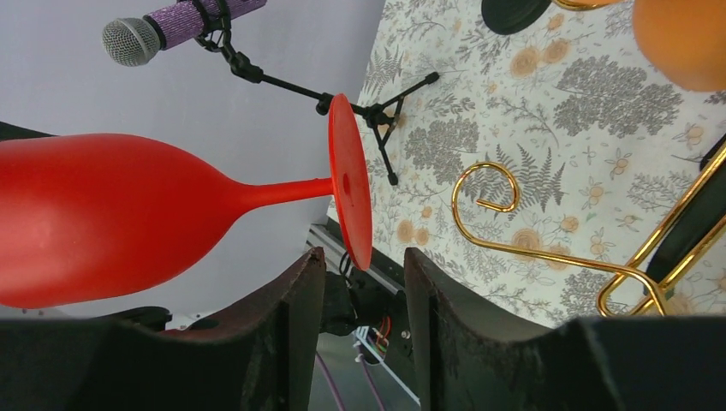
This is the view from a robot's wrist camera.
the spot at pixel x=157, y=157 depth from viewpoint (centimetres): 15.9
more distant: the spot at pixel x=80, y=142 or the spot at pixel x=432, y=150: spot at pixel x=432, y=150
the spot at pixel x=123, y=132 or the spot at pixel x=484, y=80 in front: spot at pixel x=484, y=80
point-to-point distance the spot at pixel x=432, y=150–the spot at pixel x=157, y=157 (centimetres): 48.2
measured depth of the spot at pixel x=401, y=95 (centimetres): 60.9
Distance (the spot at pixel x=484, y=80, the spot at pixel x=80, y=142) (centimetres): 49.9
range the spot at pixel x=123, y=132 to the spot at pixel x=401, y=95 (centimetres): 47.2
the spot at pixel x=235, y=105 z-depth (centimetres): 70.6
